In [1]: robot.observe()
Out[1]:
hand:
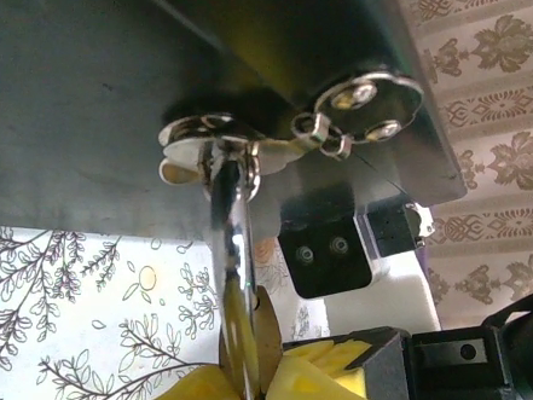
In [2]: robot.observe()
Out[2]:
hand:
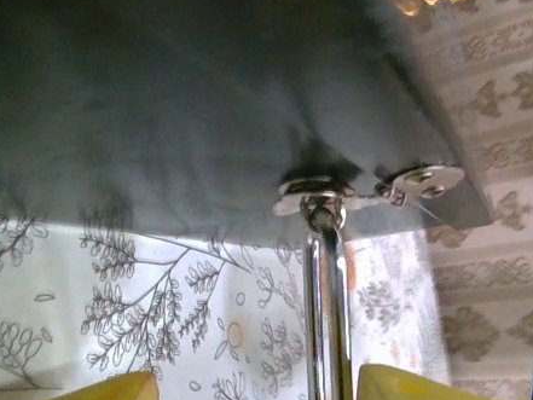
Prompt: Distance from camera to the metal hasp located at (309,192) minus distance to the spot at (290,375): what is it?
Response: -3.4 inches

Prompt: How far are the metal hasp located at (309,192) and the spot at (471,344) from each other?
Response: 21.9 inches

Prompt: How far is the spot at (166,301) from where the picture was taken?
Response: 5.3 inches

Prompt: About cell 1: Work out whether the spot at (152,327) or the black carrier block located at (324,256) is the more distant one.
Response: The black carrier block located at (324,256)

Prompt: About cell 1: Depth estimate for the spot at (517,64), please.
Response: 22.4 inches

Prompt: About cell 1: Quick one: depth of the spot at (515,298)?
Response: 22.0 inches

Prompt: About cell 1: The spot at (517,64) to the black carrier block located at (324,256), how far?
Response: 19.0 inches

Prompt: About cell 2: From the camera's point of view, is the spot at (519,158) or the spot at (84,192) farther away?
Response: The spot at (519,158)

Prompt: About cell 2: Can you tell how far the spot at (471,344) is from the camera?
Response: 22.7 inches

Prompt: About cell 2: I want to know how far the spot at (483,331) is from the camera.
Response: 22.5 inches

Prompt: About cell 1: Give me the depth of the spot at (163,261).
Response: 6.9 inches

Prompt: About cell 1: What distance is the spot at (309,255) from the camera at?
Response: 8.5 inches

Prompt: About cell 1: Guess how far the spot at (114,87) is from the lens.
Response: 2.5 inches

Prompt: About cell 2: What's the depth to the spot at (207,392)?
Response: 5.6 inches

